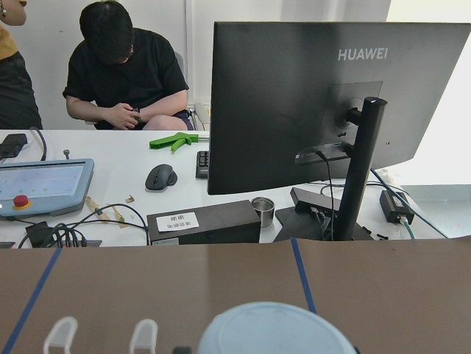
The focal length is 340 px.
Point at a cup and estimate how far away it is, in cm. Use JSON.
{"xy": [262, 204], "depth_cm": 80.6}
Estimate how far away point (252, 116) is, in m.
0.581
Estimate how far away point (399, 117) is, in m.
0.709
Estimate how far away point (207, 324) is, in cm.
46.2
